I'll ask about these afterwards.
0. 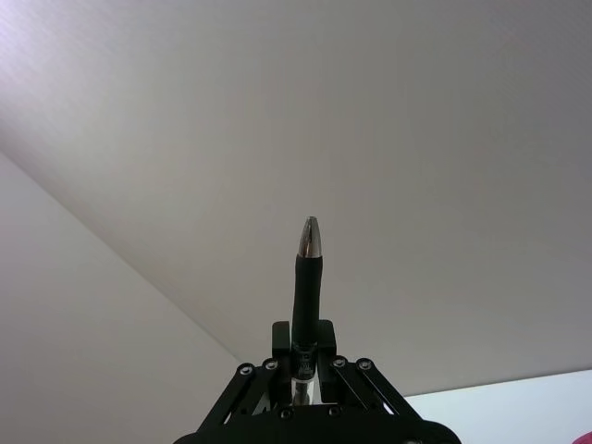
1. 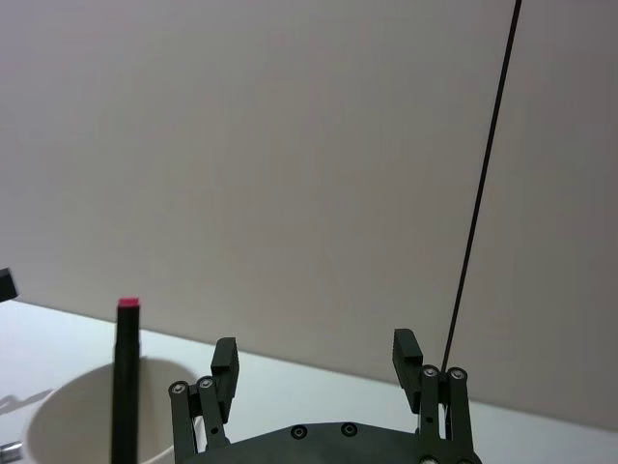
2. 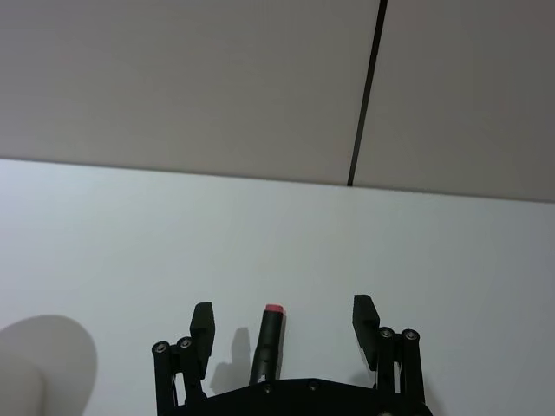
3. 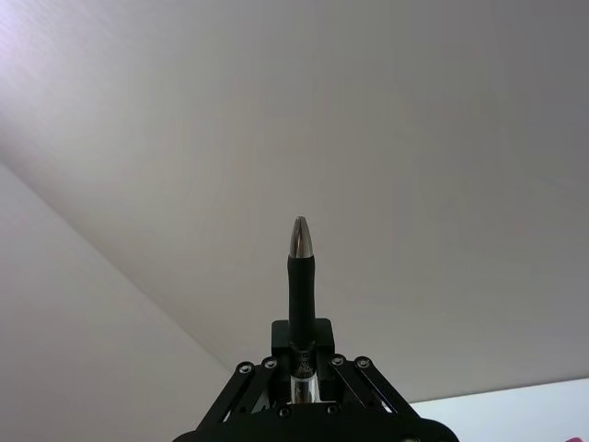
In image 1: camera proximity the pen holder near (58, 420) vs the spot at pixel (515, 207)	pen holder near (58, 420)
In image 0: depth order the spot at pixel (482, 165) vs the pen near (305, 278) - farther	spot at pixel (482, 165)
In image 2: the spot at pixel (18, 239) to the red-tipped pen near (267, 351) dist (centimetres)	24.1
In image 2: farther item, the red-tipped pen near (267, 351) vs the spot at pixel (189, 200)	spot at pixel (189, 200)
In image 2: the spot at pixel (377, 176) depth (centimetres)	29.0
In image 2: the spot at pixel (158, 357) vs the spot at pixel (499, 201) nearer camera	spot at pixel (158, 357)
